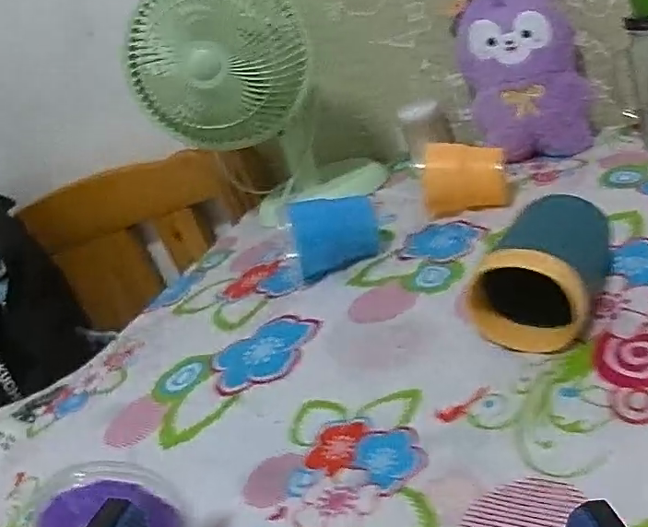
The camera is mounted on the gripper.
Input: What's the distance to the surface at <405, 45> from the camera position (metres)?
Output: 0.691 metres, roughly.
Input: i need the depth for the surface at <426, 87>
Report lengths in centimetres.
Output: That's 70.6 centimetres.
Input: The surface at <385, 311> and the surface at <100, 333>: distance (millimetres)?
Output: approx 906 millimetres
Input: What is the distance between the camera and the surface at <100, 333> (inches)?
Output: I'd say 44.6 inches.
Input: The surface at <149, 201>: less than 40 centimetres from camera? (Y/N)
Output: N
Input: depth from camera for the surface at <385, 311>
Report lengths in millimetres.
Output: The depth is 398 millimetres.
